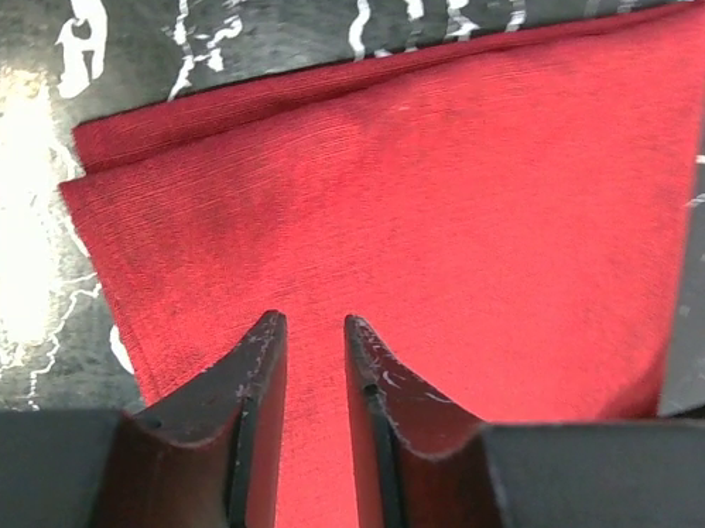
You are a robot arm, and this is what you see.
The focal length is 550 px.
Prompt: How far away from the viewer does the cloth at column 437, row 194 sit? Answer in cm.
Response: 21.9 cm

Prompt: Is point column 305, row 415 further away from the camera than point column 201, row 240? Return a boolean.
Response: True

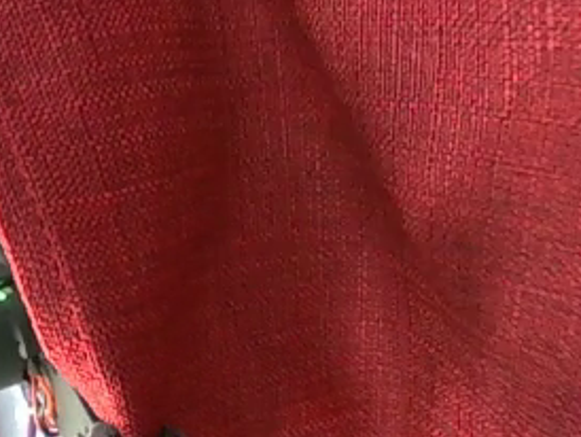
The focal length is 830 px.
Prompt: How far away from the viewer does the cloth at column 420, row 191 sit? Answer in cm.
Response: 14.1 cm

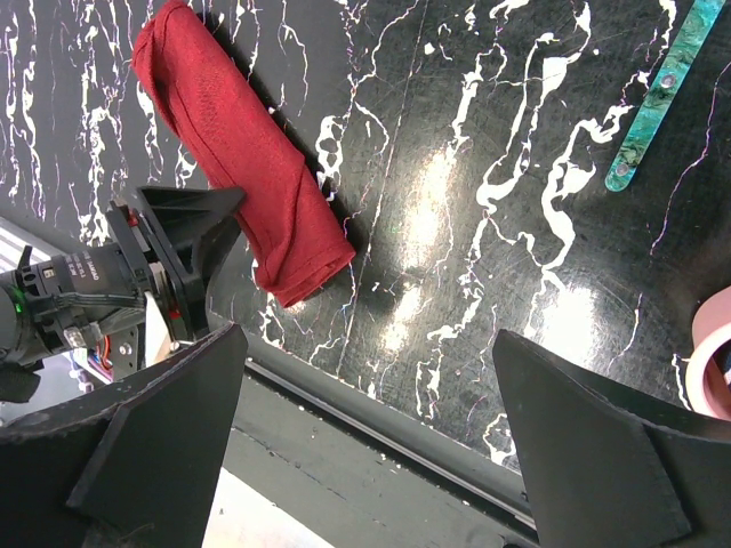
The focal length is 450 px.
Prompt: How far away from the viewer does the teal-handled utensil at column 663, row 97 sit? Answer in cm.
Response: 22.4 cm

